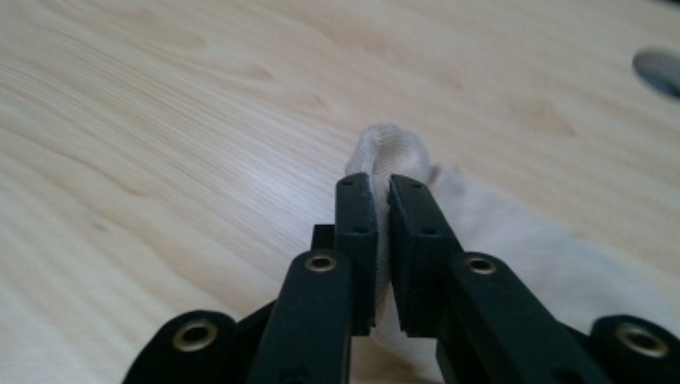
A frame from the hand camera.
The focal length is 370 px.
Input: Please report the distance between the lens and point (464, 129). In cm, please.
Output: Roughly 20.2 cm from the viewpoint.
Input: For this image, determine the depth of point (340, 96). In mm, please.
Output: 209 mm, roughly.
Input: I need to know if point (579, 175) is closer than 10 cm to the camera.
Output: No
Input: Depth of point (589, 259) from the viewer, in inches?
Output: Looks like 6.5 in.
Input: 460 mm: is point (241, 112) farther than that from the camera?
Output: No
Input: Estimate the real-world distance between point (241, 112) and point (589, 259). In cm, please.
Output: I'd say 18.4 cm.
